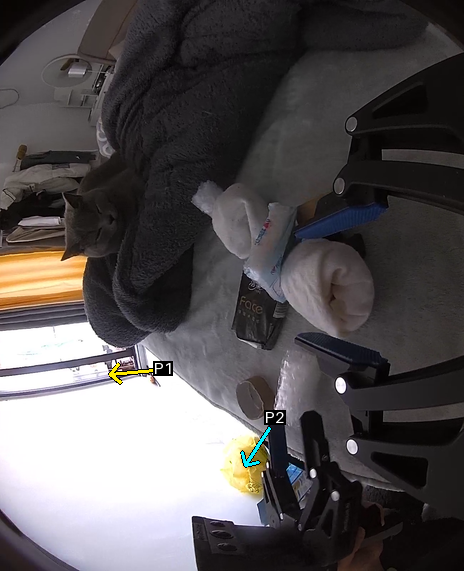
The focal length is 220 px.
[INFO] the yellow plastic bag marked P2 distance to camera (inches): 31
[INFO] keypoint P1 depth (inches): 76
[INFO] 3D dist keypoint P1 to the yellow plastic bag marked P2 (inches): 72
